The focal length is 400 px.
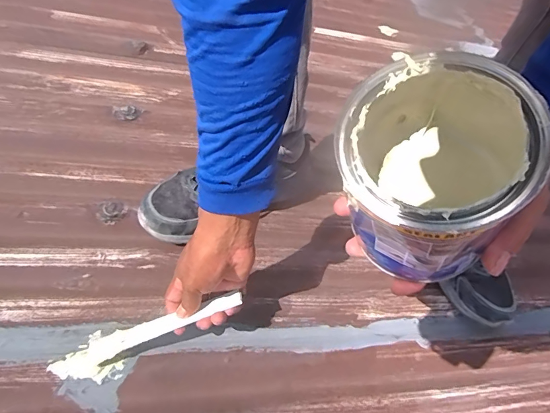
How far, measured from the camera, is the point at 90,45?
32.65 inches

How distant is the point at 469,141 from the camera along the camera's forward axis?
26.6cm

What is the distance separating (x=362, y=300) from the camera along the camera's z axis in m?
0.59

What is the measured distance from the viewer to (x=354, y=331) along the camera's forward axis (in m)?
0.57

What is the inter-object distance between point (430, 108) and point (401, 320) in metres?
0.42

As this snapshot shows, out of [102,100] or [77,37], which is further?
[77,37]

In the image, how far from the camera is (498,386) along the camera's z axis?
0.56 m

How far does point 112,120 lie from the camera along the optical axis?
2.319 feet

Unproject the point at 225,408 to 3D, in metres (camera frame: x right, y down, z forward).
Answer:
(-0.057, 0.230, 0.451)

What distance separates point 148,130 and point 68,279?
312mm

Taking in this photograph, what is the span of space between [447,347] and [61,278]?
54.0 centimetres

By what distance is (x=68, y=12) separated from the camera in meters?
0.89

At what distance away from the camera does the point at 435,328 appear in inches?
23.70

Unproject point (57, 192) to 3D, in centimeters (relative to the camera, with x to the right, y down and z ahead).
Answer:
(-32.0, -2.1, 58.5)

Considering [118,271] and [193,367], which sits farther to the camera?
[118,271]

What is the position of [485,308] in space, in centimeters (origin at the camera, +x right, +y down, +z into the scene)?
(31.0, 15.0, 58.4)

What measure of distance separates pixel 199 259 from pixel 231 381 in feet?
0.56

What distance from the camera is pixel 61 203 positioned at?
1.890ft

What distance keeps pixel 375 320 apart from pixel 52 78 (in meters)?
0.71

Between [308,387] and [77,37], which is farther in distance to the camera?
[77,37]

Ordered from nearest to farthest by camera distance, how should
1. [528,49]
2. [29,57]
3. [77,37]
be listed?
[528,49]
[29,57]
[77,37]

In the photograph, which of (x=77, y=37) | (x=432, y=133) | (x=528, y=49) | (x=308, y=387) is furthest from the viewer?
(x=77, y=37)

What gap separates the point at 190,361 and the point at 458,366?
37.9cm
